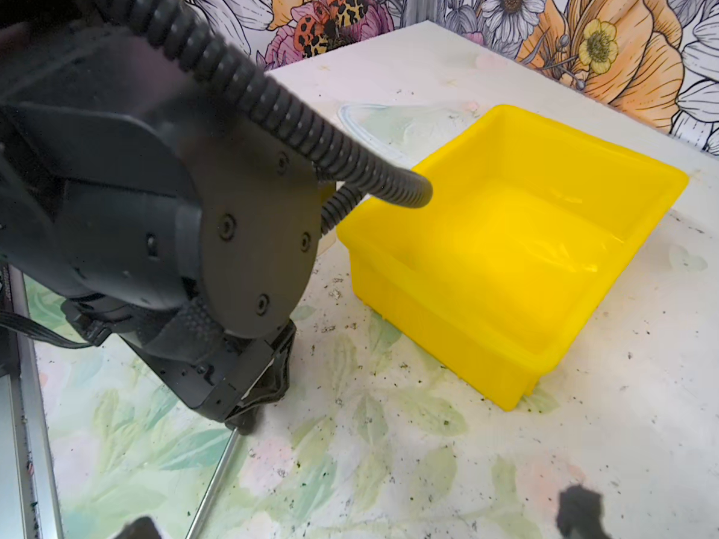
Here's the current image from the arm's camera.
yellow bin pixel:
<512, 239>
depth order pixel <52, 254> vs pixel <207, 501> - farther:
Pixel <207, 501>
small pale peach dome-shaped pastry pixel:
No small pale peach dome-shaped pastry in this image
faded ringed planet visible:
No
